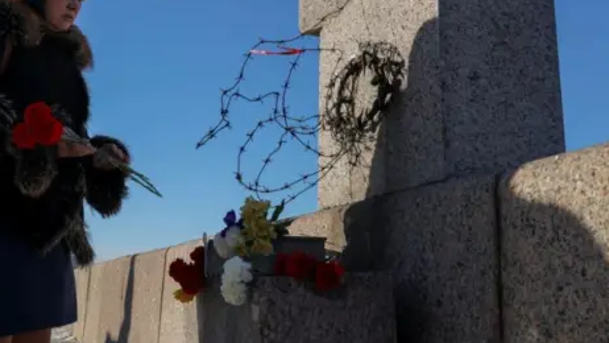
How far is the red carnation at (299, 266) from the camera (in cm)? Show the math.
Edge pixels: (285, 266), (316, 266)
True size ≈ 10.2 cm
Size in pixels = 316 - 285 = 31 px
Focal length ≈ 790 px
Distance = focal length · true size / size in pixels = 790 · 10.2 / 31 = 259.9 cm
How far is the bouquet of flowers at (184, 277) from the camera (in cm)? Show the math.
Edge pixels: (191, 252), (191, 301)
True size ≈ 18.9 cm
Size in pixels = 301 - 252 = 49 px
Distance = focal length · true size / size in pixels = 790 · 18.9 / 49 = 304.7 cm
